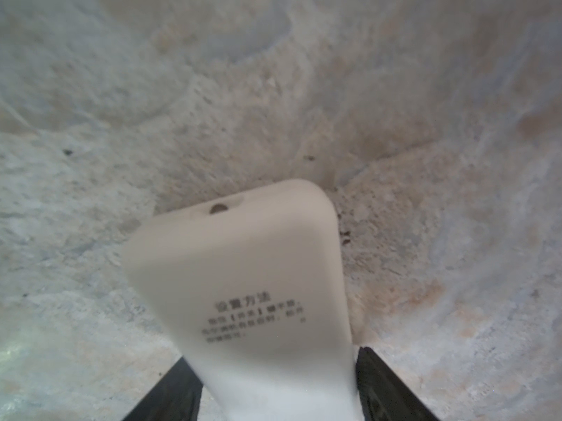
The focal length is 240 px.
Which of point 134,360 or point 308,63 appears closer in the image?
point 308,63

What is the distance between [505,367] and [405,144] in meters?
0.13

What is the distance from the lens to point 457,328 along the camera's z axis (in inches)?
3.91

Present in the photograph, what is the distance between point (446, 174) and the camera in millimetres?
69

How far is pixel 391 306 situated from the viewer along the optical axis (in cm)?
9.1

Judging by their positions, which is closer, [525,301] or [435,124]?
[435,124]

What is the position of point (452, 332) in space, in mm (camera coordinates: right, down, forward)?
(75, 50, 100)

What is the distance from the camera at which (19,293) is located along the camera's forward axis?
0.08 metres

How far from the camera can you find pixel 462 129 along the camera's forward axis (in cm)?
6.4

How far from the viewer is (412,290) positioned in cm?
8.8

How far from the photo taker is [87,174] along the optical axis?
62mm

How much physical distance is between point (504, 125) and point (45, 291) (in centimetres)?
14.6

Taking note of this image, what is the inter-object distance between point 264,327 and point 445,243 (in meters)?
0.07

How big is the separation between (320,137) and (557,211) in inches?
3.24

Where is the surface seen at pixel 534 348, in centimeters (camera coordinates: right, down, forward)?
(12.0, 6.1, 10.9)

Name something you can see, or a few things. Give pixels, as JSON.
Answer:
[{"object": "white remote control", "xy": [246, 262]}]

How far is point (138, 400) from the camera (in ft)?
0.35
